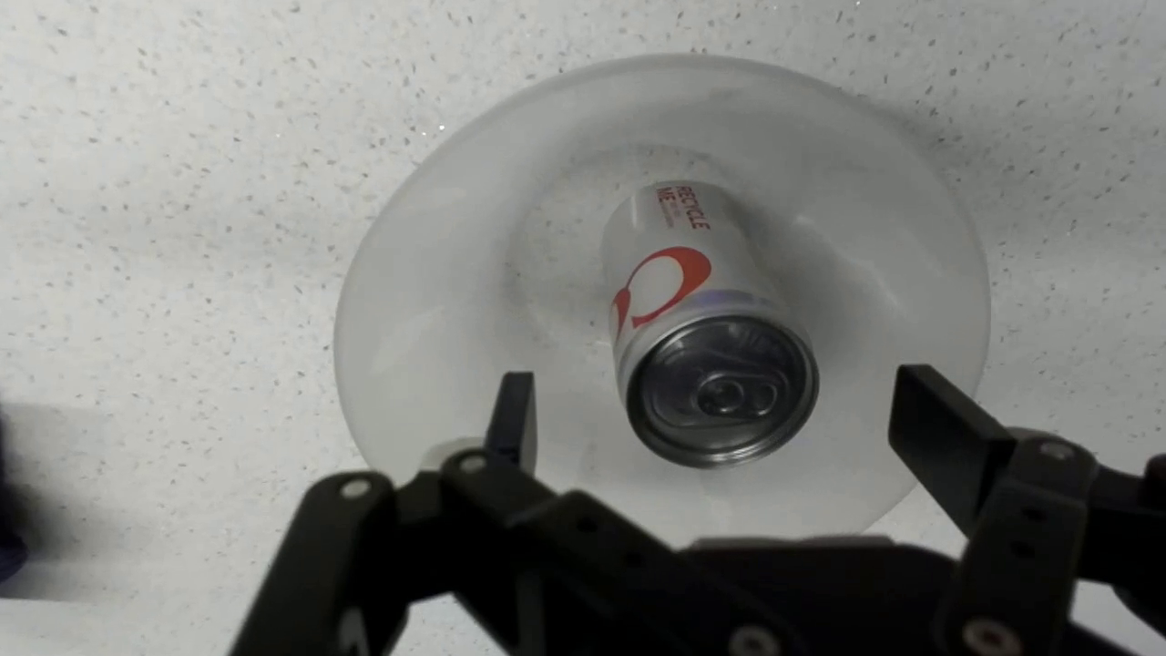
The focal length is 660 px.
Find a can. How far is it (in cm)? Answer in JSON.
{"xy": [710, 344], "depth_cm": 17.8}
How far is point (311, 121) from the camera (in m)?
0.248
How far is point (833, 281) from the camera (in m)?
0.270
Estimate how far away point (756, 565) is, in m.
0.090
